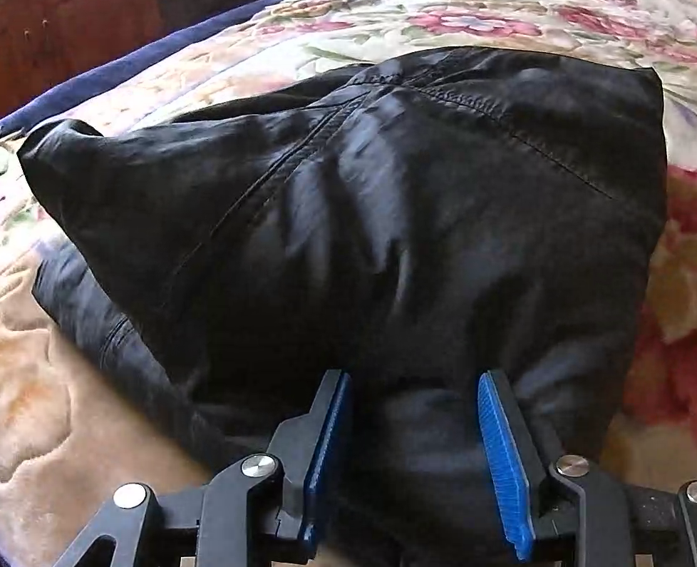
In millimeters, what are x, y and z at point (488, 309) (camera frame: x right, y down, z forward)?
(40, 8, 123)

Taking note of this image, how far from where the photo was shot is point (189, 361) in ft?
0.430

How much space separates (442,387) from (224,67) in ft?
1.608

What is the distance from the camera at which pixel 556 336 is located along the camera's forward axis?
0.391 ft

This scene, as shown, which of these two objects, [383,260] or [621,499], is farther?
[383,260]

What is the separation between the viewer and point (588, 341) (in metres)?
0.117

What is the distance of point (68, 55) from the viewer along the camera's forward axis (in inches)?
29.26

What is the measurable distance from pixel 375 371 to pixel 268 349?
32 millimetres

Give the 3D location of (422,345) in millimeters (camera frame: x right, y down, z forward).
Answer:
(21, 18, 124)

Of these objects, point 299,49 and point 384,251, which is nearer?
point 384,251

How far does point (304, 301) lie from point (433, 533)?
2.93 inches

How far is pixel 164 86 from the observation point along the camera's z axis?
1.496 feet

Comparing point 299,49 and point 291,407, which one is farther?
point 299,49

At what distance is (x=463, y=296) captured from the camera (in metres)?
0.125

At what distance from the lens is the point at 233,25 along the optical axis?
61.5cm

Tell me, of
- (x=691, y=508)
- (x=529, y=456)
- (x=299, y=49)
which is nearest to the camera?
(x=691, y=508)

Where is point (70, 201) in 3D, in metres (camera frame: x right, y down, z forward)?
(-0.096, -0.027, 0.130)

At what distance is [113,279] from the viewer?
0.430ft

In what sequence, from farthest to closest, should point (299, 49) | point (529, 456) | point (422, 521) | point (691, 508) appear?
point (299, 49), point (422, 521), point (529, 456), point (691, 508)

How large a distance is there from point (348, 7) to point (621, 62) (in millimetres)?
436

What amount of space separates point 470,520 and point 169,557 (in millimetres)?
74

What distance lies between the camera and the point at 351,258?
0.131m
